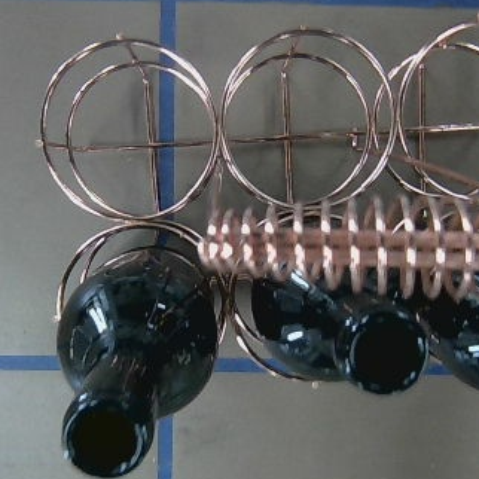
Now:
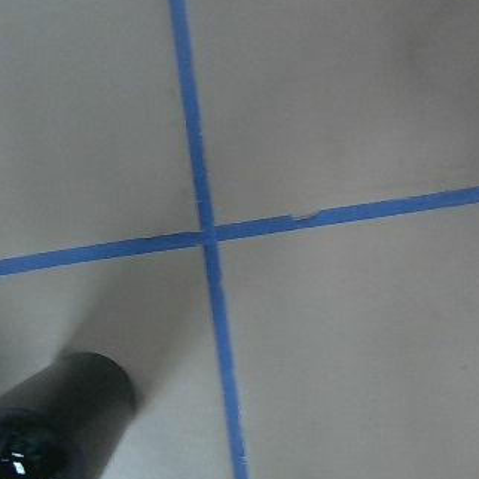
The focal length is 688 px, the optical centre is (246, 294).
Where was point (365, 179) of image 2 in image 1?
out of view
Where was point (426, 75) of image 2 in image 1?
[19, 248]
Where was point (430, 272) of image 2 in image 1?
[8, 426]
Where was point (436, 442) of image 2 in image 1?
out of view
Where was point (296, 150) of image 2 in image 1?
out of view
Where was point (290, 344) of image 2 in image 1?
out of view
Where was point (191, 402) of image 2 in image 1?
out of view
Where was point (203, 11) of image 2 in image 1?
out of view
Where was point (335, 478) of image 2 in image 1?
out of view
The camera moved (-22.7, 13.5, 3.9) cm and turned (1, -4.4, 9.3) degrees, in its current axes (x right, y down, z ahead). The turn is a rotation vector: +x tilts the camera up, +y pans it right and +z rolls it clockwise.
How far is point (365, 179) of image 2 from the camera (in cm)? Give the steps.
In image 1: out of view, so can't triangulate
Estimated depth: about 43.3 cm
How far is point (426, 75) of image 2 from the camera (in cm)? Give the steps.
In image 1: (19, 248)
Lens distortion: small
Corrected for the turn = (19, 248) rotated by (-1, 4.4, -9.3) degrees = (73, 293)
Disparity in x = 73 - 426 = -353 px
Pixels from centre = 73 - 246 = -173 px
Depth = (focal length * move right - pixels from centre * move ahead) / disparity = (688 * (-22.7) - (-173) * 3.9) / (-353) = (-15617.6 - (-674.7)) / (-353) = -14942.9 / (-353) = 42.3 cm
